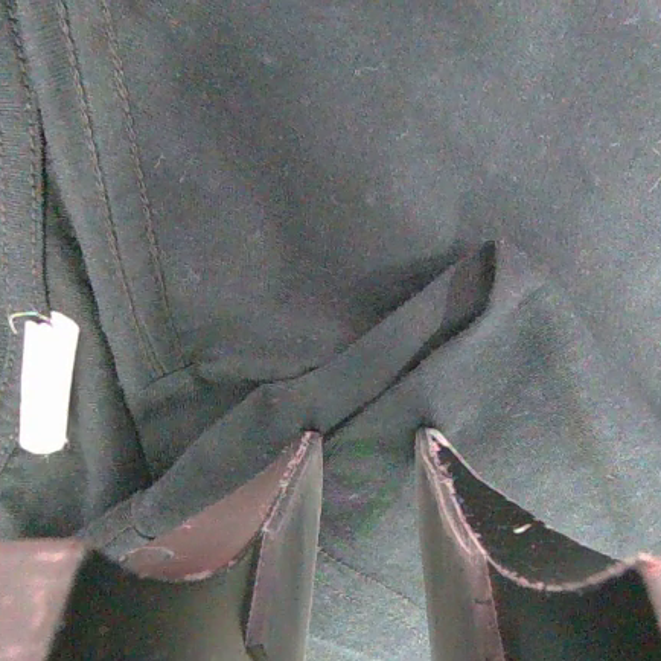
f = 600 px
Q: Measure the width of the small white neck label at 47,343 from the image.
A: 1.1cm
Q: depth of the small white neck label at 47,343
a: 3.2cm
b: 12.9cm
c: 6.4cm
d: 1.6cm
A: b
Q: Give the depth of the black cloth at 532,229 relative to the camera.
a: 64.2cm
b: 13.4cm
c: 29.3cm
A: b
